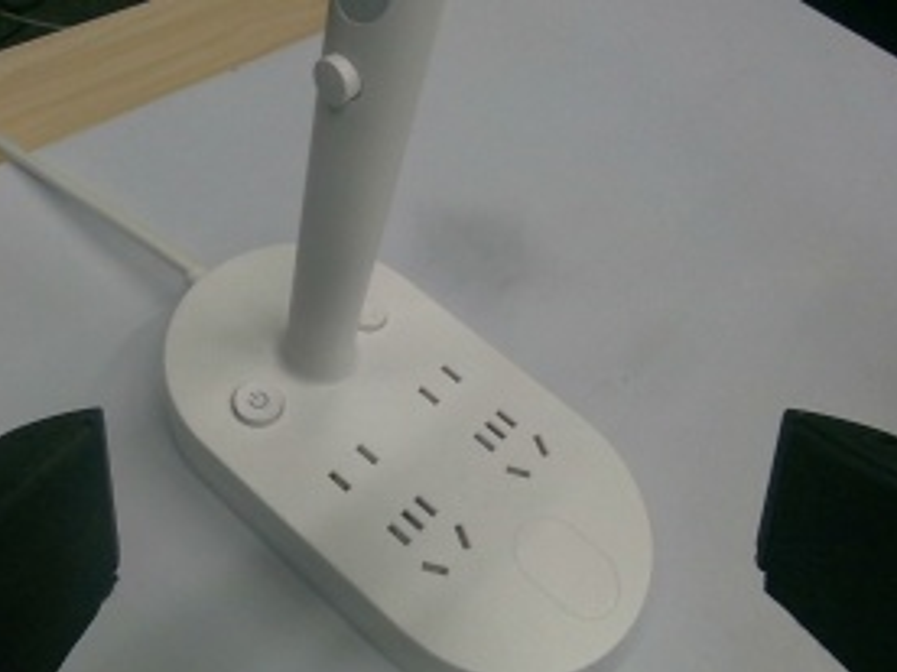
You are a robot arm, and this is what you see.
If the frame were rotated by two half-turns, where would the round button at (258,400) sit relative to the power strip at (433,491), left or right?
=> Left
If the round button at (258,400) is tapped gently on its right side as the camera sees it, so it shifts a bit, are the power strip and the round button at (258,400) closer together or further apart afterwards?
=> Further apart
